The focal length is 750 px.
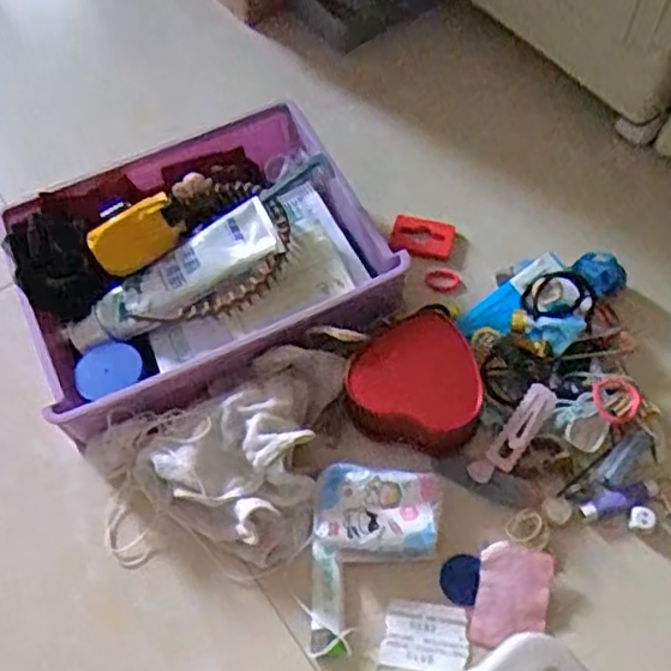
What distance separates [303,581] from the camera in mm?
478

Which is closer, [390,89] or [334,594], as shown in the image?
[334,594]

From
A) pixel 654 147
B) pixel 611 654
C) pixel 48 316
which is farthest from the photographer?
pixel 654 147

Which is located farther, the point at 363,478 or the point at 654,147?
the point at 654,147

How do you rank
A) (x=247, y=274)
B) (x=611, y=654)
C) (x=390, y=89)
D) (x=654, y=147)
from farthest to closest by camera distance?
(x=390, y=89) > (x=654, y=147) > (x=247, y=274) > (x=611, y=654)

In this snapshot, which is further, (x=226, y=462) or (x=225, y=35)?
(x=225, y=35)

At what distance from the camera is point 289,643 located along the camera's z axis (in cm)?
46.9

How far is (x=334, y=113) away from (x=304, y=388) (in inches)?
16.40

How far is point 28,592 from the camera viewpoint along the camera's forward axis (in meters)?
0.507

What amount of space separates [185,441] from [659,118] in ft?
1.519

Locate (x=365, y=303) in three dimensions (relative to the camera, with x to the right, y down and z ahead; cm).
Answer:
(2.3, -2.5, 57.3)

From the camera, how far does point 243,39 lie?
0.769 m

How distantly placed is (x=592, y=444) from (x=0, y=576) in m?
0.413

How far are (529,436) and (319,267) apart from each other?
0.190 metres

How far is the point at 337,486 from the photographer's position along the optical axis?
491 millimetres

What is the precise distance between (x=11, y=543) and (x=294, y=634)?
213mm

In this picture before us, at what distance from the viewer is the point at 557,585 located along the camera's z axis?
47.7 cm

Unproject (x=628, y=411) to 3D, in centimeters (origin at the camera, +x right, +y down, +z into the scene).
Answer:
(19.8, 5.1, 50.3)

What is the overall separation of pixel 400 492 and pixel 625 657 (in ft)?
0.550

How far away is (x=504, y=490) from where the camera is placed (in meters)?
0.507

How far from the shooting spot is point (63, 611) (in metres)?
0.498

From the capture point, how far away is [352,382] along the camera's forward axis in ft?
1.656

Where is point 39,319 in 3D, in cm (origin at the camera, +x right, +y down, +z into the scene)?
(-22.8, -1.2, 57.7)
